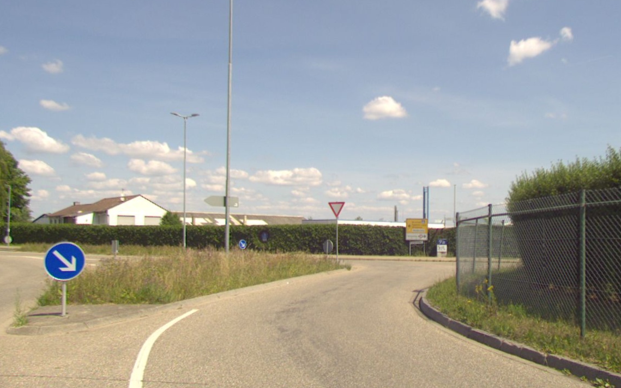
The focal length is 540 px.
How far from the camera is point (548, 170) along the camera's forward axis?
10.8 metres

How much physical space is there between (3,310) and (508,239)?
36794mm

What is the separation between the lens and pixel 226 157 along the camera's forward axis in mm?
18640

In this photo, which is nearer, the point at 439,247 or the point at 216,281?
the point at 216,281

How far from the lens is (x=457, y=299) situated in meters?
11.9

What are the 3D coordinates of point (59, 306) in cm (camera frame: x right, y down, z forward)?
(-484, 214, 1097)

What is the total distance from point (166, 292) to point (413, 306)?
5.59 m

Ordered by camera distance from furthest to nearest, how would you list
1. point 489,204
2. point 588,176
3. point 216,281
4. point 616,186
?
1. point 216,281
2. point 489,204
3. point 588,176
4. point 616,186

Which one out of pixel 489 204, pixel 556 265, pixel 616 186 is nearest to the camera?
pixel 616 186

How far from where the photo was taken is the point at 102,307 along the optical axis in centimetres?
1044

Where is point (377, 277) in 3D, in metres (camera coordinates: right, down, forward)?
(2.60, 3.14, 20.79)

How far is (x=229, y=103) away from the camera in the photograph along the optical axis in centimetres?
1890

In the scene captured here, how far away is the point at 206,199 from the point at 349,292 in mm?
6241

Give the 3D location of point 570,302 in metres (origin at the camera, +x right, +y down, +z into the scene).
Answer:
(4.87, 1.97, 9.76)

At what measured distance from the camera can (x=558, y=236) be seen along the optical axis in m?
10.5

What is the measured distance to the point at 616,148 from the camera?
843 cm

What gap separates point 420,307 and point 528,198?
11.5 feet

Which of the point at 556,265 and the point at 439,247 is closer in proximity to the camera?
the point at 556,265

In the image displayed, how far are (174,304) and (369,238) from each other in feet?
111

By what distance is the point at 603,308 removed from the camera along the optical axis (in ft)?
28.8

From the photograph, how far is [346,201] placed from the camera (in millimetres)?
25702

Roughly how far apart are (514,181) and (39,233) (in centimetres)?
5981

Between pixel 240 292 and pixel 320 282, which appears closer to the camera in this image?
pixel 240 292
